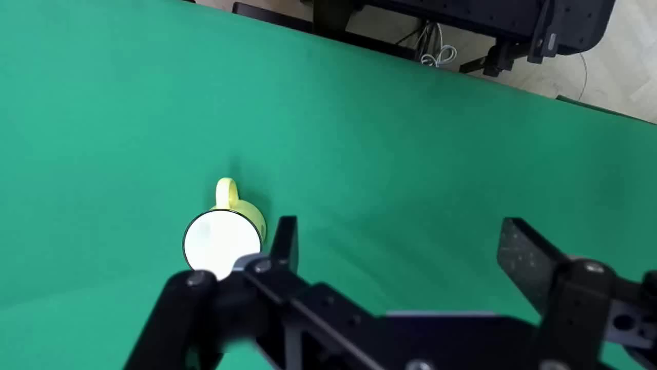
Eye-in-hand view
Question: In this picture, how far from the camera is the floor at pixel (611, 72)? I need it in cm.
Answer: about 143.6 centimeters

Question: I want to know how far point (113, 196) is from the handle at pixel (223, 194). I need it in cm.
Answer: about 17.9 centimeters

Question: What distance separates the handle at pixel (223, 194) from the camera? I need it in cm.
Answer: about 46.2 centimeters

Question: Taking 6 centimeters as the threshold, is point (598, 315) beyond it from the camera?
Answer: yes

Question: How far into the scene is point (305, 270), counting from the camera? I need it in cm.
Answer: about 55.9 centimeters

